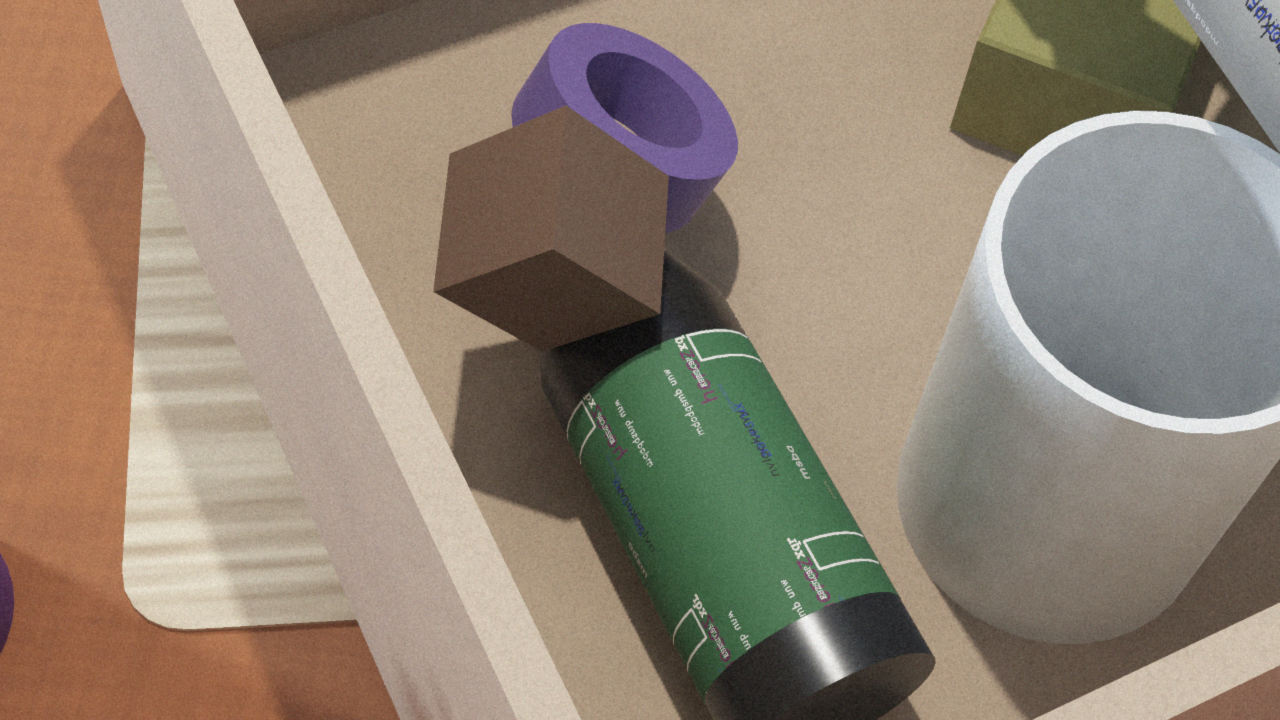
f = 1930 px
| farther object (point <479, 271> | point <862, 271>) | Point <862, 271>. |
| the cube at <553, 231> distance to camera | 16 in. |
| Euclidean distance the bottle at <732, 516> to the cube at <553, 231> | 3 in. |
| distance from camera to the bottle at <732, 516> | 16 in. |
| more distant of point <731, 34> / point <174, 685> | Point <731, 34>. |
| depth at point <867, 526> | 18 in. |
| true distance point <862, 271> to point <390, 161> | 5 in. |
